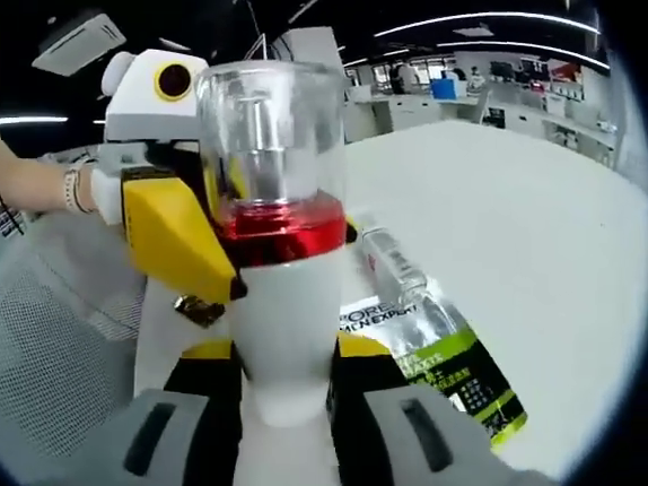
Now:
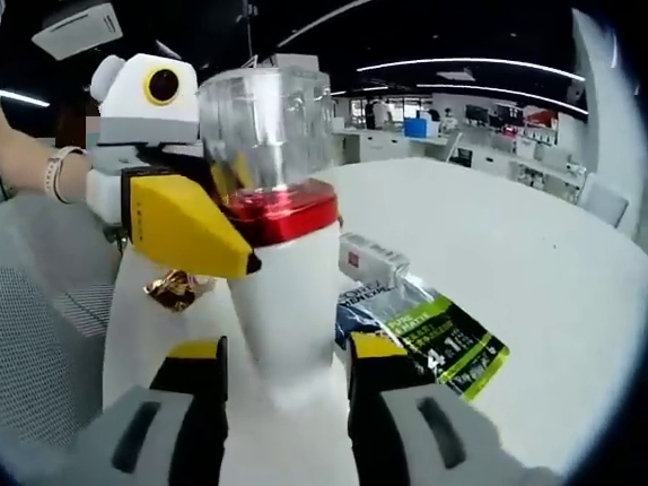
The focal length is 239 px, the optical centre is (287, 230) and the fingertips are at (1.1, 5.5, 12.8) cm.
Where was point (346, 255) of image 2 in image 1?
[365, 257]
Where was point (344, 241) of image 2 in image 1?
[368, 240]
